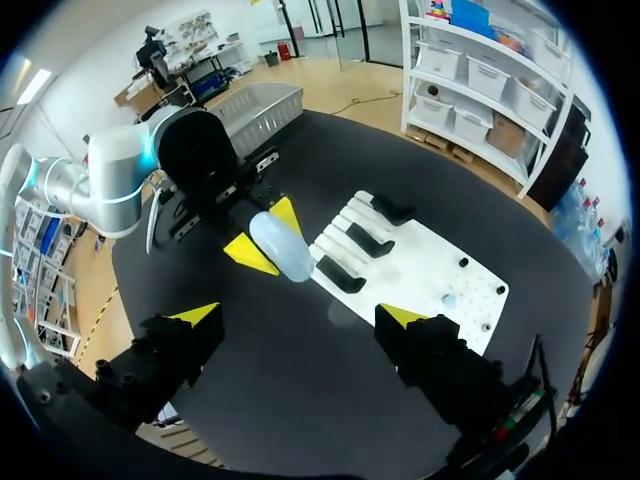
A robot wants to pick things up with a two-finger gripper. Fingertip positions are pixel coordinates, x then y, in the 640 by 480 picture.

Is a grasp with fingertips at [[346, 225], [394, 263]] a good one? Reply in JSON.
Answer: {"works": true}

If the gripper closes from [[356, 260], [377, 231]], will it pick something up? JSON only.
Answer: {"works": true}

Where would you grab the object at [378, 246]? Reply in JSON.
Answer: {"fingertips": [[358, 257], [376, 234]]}

